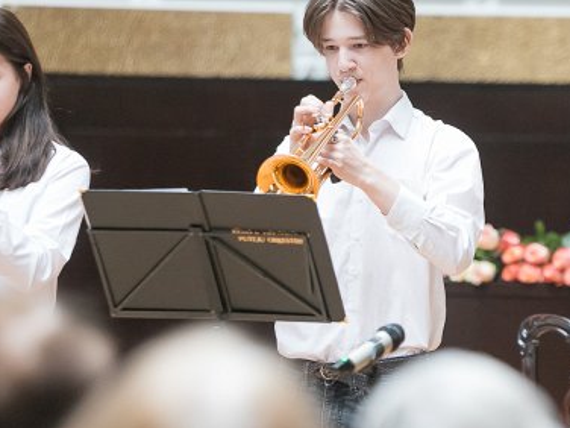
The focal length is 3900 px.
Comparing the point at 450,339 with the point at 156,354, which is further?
the point at 450,339

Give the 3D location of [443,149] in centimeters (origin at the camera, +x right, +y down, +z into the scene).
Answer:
(38, -16, 946)

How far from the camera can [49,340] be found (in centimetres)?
416

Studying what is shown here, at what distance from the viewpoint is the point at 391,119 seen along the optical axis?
9600mm

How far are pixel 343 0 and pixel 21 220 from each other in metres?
0.99

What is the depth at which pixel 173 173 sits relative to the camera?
13221mm

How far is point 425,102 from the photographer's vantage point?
13.3m

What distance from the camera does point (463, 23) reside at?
1508 cm

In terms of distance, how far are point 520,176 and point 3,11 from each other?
357 cm

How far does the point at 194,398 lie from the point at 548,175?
33.5 ft

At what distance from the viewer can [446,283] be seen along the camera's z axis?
1228cm

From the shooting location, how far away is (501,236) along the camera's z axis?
41.1ft

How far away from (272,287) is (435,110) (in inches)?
191

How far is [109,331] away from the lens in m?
13.1

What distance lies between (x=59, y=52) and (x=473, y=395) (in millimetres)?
11205

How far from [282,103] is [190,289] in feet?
14.4

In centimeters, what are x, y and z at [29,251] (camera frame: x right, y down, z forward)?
(-61, 9, 941)

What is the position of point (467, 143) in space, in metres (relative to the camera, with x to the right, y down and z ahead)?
(0.44, -0.17, 9.48)

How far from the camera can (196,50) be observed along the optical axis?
15.0 meters
